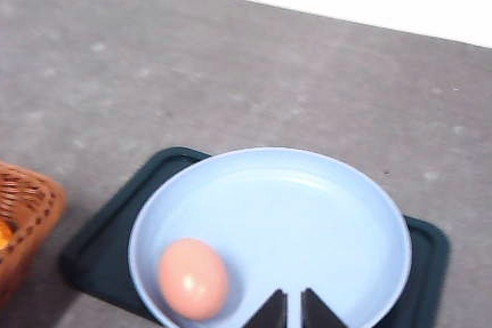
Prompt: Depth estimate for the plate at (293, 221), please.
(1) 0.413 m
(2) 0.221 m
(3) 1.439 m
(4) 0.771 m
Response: (1) 0.413 m

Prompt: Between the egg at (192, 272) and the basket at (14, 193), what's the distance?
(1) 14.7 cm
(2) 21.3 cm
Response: (1) 14.7 cm

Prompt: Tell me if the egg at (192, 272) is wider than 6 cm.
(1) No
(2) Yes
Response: (1) No

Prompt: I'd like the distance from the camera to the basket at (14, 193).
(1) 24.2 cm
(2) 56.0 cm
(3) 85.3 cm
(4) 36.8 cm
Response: (4) 36.8 cm

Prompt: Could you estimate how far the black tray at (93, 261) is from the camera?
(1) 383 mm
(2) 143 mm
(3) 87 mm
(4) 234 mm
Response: (1) 383 mm

